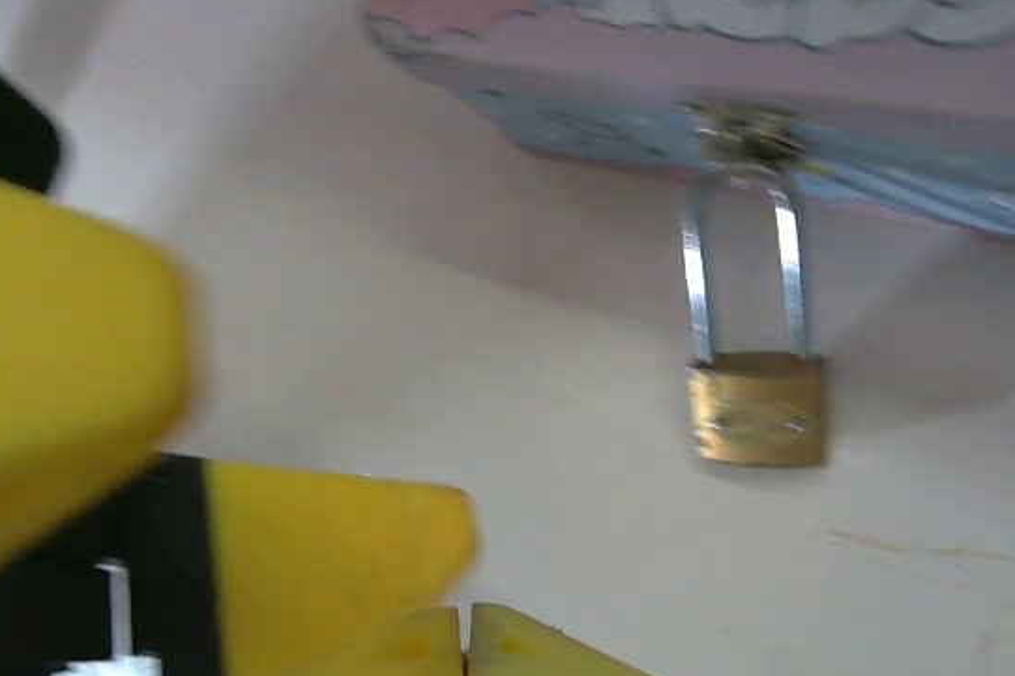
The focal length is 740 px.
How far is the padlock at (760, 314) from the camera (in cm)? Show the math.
True span ≈ 2.8 cm
Edges: (692, 317), (806, 312)
Apparent span = √((806 - 692)² + (317 - 312)²) = 114 px
Distance from the camera = focal length · true span / apparent span = 740 · 2.8 / 114 = 18.2 cm
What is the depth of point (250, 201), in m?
0.286
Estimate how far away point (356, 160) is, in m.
0.261
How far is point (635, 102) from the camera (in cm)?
14.3
